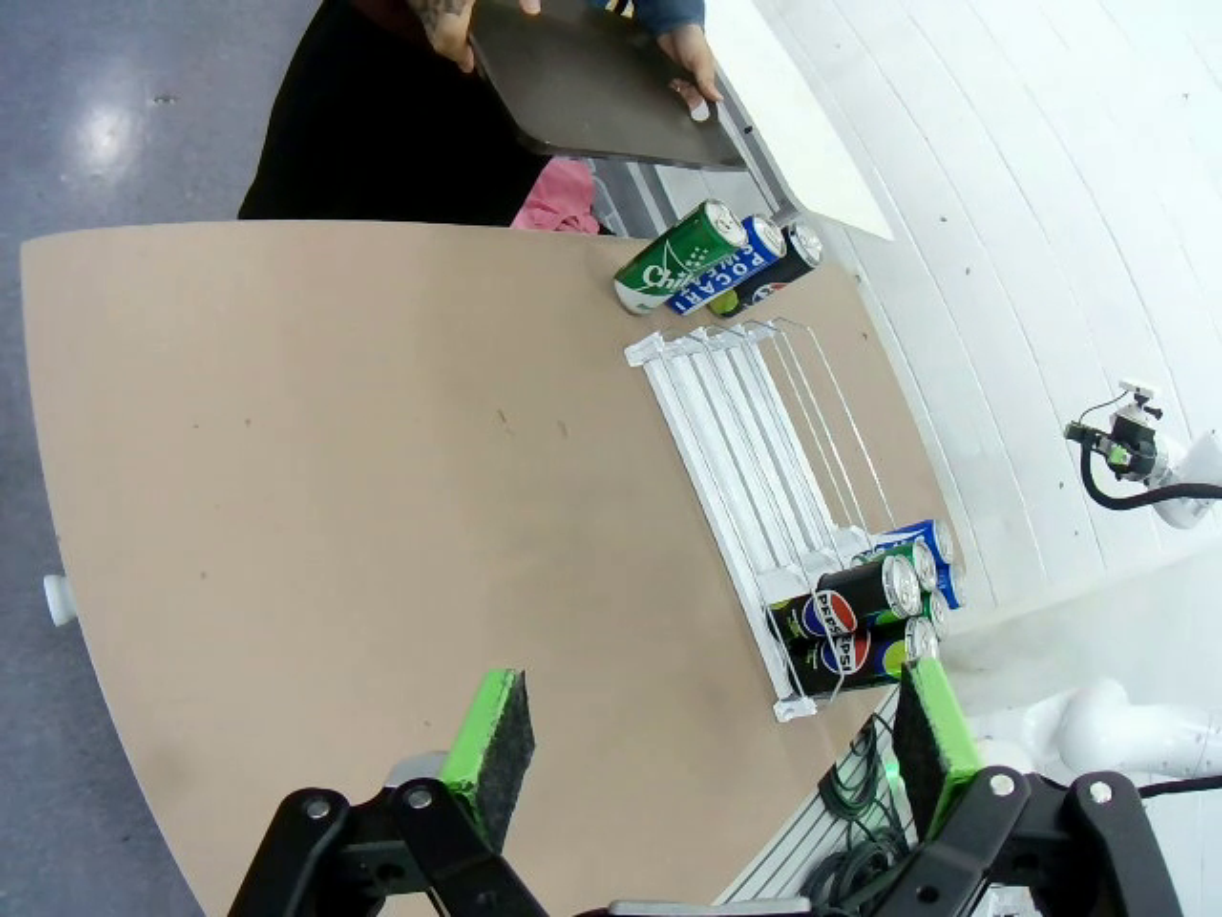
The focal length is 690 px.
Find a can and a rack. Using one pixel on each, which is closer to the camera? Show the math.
Can: at (711, 234), depth: about 56.3 cm
Rack: at (757, 411), depth: about 74.5 cm
Comparison: 56.3 < 74.5
Closer to the camera: can
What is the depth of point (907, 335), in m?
1.989
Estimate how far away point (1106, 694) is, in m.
0.814
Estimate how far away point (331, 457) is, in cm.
40.2
